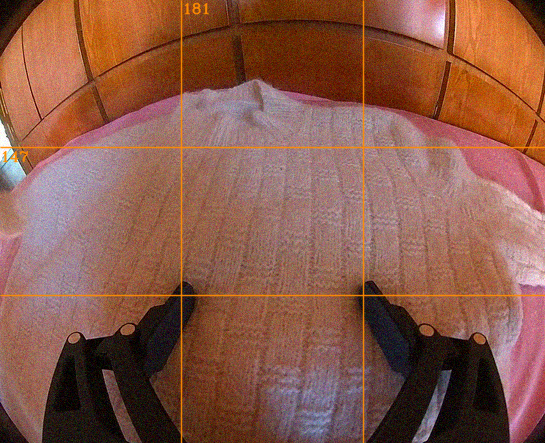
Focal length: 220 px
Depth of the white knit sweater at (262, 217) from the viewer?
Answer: Approx. 5.0 inches
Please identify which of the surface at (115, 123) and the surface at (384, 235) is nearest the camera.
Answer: The surface at (384, 235)
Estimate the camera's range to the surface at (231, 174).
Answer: Approx. 5.8 inches
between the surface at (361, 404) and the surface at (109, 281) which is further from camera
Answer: The surface at (109, 281)
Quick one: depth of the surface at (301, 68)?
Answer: Approx. 12.0 inches
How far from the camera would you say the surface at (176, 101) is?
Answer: Approx. 12.7 inches
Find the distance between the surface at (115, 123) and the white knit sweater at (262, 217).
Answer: Approx. 17.4 inches
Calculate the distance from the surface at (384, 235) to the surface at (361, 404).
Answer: Approx. 3.6 inches
